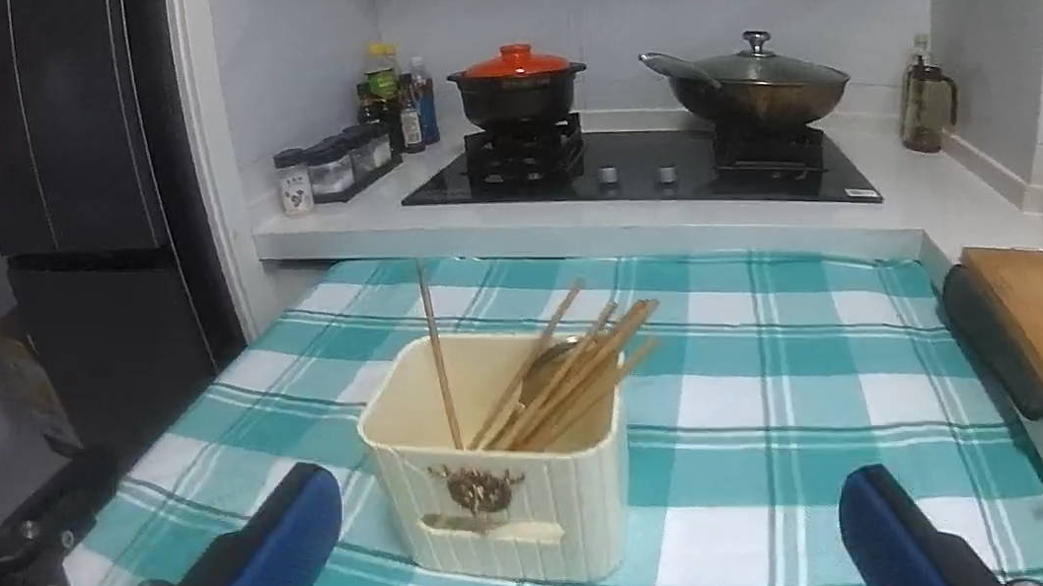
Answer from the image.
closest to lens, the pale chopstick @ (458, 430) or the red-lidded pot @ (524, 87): pale chopstick
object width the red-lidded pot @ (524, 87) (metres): 0.200
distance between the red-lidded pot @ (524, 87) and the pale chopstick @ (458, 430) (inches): 27.7
